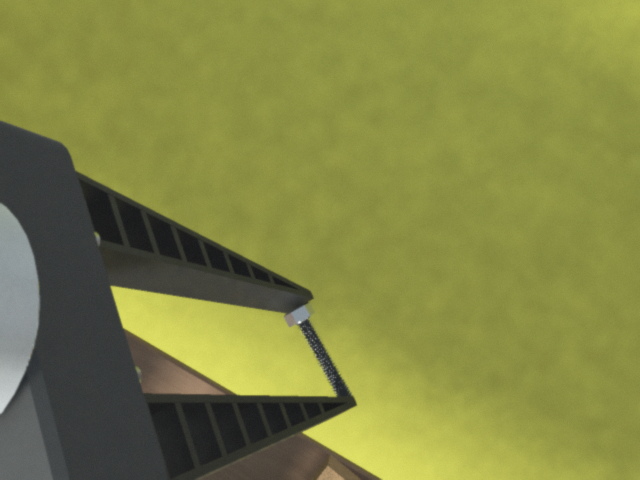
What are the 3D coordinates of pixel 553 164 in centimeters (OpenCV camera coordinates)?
(44.6, -14.4, 153.6)

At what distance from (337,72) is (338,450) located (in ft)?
2.368

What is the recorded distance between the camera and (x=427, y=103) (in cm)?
156.4

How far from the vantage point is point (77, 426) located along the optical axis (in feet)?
0.484

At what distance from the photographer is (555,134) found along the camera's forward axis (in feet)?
5.069

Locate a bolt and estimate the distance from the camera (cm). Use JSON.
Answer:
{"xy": [318, 348], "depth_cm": 28.4}

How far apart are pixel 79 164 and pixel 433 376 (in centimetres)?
79.2

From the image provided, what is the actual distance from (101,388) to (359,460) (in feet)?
4.470

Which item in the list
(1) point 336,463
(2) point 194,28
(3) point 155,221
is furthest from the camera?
(2) point 194,28

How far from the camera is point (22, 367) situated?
0.465ft

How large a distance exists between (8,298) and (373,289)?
138.5 cm

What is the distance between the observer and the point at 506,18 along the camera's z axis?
158.5 centimetres

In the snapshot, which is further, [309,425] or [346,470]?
[346,470]

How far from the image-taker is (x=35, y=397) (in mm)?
145

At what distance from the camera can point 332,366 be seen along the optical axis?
0.284 meters

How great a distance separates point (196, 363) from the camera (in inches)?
59.14

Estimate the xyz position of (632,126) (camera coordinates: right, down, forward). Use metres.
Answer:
(0.599, -0.217, 1.542)

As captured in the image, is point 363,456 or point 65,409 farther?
point 363,456
